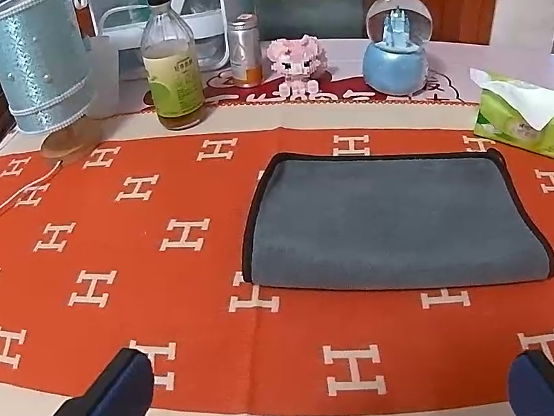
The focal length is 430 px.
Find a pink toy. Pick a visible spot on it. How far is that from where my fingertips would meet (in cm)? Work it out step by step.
Where the fingertips would meet: pixel (324, 343), depth: about 13.1 cm
Pink toy: pixel (295, 59), depth: about 59.3 cm
Ahead = object depth - fingertip depth = 59.3 - 13.1 = 46.2 cm
Right of the fingertips: about -4.4 cm
Down from the fingertips: about -29.2 cm
Distance = sqrt(ahead^2 + right^2 + down^2) = sqrt(46.2^2 + (-4.4)^2 + (-29.2)^2) = 54.8 cm
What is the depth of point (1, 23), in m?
0.350
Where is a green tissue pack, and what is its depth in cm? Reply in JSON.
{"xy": [510, 106], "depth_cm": 49.0}
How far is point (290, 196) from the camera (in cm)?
45.6
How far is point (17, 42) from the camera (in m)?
0.375
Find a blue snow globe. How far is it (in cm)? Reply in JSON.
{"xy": [399, 22], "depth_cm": 56.1}
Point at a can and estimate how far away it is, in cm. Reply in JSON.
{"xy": [246, 65], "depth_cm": 62.7}
